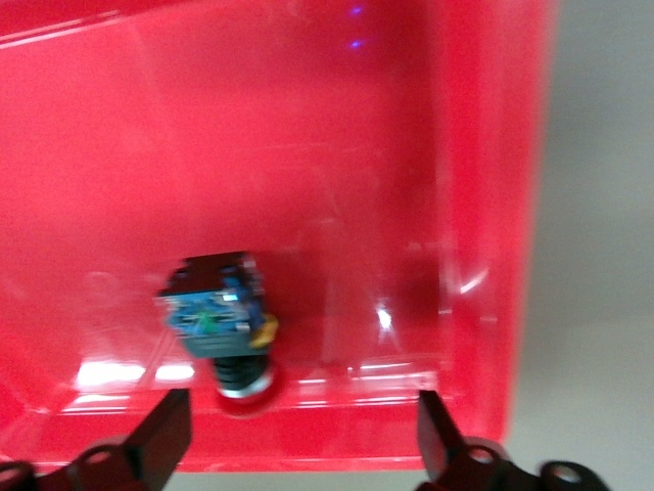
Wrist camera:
1. From the jaws, how far left or right is the red tray at (351, 142)?
right by 1.8 cm
